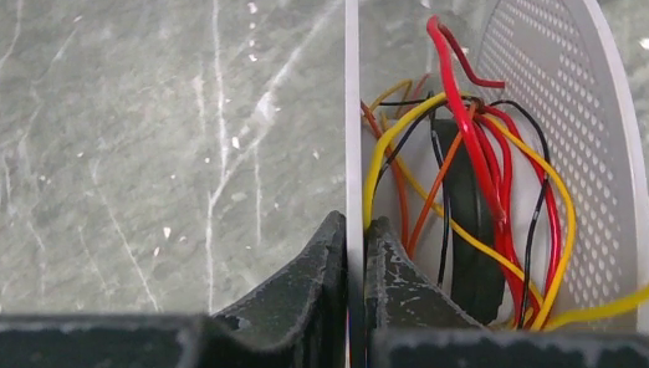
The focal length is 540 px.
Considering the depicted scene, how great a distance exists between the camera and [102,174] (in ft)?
1.121

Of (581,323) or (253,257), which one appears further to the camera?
(253,257)

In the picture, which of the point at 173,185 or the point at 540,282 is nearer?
the point at 540,282

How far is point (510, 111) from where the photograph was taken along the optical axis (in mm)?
189

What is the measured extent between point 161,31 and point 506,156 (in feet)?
0.807

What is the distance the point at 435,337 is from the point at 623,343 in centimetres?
1.2

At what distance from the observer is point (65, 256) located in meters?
0.344

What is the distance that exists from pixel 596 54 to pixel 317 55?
0.212 meters

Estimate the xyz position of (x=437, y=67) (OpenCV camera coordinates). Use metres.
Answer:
(0.068, -0.070, 0.315)

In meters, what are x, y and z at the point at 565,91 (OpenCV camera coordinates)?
(0.070, -0.027, 0.149)

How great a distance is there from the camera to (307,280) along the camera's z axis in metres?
0.098

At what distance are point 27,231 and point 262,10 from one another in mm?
196

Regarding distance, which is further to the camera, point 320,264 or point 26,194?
point 26,194

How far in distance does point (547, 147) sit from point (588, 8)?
44 mm

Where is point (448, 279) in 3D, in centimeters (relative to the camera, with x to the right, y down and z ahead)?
(4.0, 3.1, 17.1)

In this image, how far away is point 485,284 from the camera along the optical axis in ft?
0.543

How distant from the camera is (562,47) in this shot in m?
0.150

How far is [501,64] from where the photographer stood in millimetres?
201

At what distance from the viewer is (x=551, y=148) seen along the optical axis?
0.157 m

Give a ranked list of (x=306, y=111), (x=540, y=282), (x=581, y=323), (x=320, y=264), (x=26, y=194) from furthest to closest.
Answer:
1. (x=26, y=194)
2. (x=306, y=111)
3. (x=540, y=282)
4. (x=581, y=323)
5. (x=320, y=264)

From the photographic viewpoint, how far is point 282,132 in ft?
1.072

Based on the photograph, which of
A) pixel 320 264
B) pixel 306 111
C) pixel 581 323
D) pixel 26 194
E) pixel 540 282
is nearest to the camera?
pixel 320 264

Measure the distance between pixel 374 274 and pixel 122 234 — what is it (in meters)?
0.272
